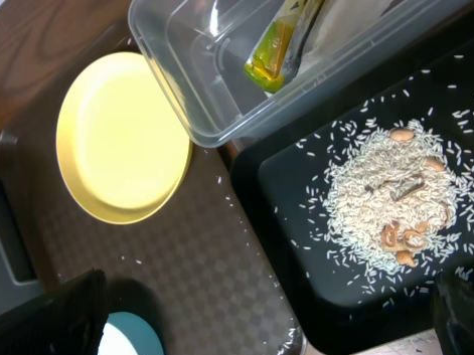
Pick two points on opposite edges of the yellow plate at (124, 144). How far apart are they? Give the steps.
Real span ≈ 18.1 cm
Edges: (79, 76), (155, 211)
Span in pixels = √((155 - 79)² + (211 - 76)²) = 155 px
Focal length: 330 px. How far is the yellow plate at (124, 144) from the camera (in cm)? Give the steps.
Depth = focal length · real span / span in pixels = 330 · 18.1 / 155 = 38.5 cm
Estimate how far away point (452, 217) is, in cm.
25.6
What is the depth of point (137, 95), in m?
0.362
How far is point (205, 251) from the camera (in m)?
0.339
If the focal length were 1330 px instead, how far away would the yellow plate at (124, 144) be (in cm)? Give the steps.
Depth = focal length · real span / span in pixels = 1330 · 18.1 / 155 = 155.3 cm
